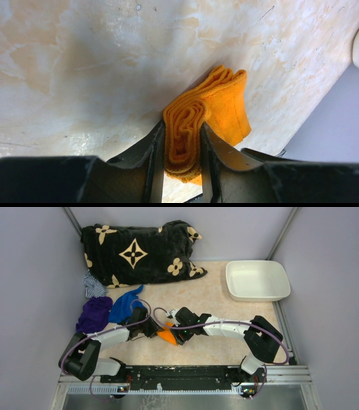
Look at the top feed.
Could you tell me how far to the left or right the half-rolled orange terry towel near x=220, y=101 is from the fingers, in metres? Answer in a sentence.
The sideways correction needed to align the end effector with the half-rolled orange terry towel near x=220, y=101 is 0.034 m to the right.
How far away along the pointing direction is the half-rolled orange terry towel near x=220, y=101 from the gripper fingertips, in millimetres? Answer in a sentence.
The approach depth from the fingertips to the half-rolled orange terry towel near x=220, y=101 is about 24 mm.
